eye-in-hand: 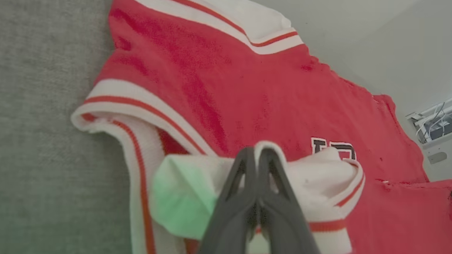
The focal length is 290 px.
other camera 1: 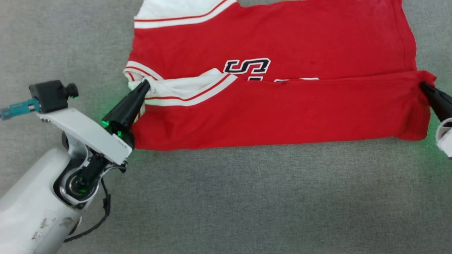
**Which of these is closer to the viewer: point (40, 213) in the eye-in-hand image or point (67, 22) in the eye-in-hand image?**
Point (40, 213) in the eye-in-hand image

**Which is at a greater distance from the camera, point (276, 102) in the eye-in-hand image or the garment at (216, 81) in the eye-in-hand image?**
Point (276, 102) in the eye-in-hand image

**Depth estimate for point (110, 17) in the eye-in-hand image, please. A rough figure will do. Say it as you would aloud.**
One hundred seventy-one millimetres

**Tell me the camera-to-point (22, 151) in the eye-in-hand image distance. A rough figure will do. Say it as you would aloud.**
One hundred sixteen millimetres

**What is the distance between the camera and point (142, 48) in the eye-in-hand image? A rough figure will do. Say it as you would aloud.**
One hundred fifty-two millimetres

